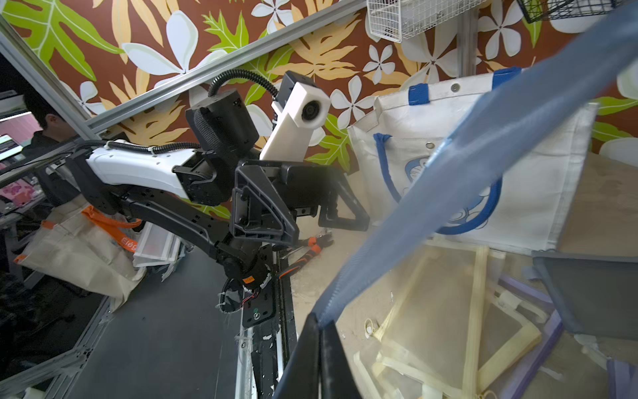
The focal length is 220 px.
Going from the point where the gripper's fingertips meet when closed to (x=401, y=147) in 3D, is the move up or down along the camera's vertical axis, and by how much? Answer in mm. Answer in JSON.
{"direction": "up", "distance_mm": 126}

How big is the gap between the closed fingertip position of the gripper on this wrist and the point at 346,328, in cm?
34.2

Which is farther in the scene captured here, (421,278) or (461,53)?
(461,53)

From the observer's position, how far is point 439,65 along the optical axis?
69.1 cm

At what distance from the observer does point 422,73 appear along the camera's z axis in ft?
2.269

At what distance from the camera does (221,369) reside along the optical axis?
0.415 m

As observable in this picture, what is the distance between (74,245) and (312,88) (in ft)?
2.518

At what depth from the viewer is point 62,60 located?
1.598 feet

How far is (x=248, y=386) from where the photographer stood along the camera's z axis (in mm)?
379

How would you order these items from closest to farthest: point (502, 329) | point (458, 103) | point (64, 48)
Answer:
point (502, 329), point (458, 103), point (64, 48)

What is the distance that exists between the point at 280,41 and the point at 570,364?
0.724 meters

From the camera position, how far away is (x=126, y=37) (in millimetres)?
495

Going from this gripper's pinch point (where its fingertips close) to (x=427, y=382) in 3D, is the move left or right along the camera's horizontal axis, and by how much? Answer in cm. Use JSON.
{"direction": "right", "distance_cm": 14.9}

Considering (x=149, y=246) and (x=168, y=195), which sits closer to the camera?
(x=168, y=195)

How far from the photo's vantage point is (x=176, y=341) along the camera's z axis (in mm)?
495

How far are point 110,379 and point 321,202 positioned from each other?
615mm

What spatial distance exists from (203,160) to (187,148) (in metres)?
0.047

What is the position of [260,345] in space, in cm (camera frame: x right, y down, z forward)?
(-10.9, 26.0, 42.3)

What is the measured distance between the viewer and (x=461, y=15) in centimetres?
62.4

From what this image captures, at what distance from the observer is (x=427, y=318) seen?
1.177ft

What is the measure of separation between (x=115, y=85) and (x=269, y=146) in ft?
1.831

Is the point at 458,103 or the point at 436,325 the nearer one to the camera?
the point at 436,325

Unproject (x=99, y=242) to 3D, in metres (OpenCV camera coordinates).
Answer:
(-0.605, 0.114, 0.620)

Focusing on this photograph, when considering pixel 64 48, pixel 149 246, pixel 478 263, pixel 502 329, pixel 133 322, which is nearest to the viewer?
pixel 502 329

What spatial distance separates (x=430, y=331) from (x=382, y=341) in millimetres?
75

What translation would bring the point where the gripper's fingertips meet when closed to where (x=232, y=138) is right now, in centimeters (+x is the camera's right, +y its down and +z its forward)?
(-10.2, -11.7, 17.1)

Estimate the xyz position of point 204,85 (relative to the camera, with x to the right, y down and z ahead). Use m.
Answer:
(-0.290, -0.269, 0.571)
